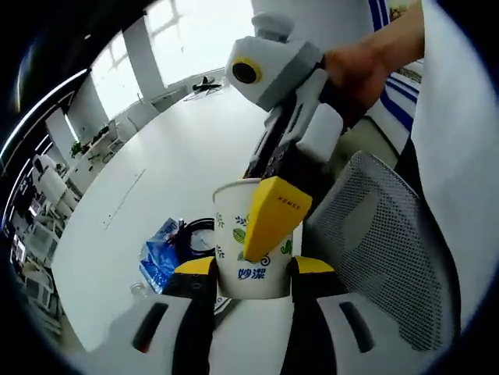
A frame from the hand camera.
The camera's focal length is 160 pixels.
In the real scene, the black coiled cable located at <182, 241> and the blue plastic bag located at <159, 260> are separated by 0.059 metres, point to point.
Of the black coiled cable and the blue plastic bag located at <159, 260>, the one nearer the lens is the blue plastic bag.
